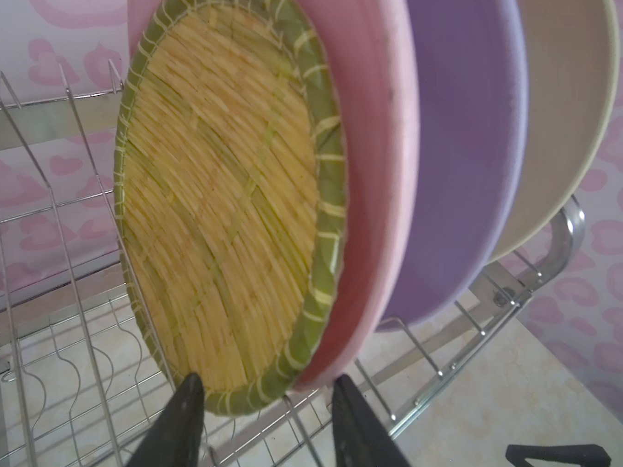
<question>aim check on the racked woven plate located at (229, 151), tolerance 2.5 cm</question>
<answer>no</answer>
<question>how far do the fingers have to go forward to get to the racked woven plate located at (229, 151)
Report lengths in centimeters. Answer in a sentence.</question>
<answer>To be level with the racked woven plate located at (229, 151), the gripper must still advance 6.4 cm.</answer>
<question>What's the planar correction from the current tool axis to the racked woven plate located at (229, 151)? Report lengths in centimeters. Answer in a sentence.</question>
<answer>In the gripper's own frame, pointing the fingers straight at the racked woven plate located at (229, 151) calls for a shift of 1.6 cm left and 5.2 cm up.</answer>
